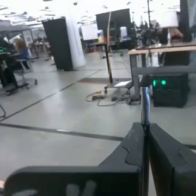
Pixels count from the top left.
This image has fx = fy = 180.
1. Out of the surface at (x=141, y=17) and the silvery ferrule at (x=145, y=103), which is closer in?
1. the silvery ferrule at (x=145, y=103)
2. the surface at (x=141, y=17)
1
2. Please tell me the depth of the surface at (x=112, y=62) as seen from the camera.
1. 8.5 ft
2. 17.5 ft
3. 36.1 ft
2
3. Camera distance of the surface at (x=87, y=72)?
1. 8.6 ft
2. 17.5 ft
2
4. Which object, the surface at (x=30, y=36) or the surface at (x=50, y=114), has more distance to the camera?
1. the surface at (x=50, y=114)
2. the surface at (x=30, y=36)
2
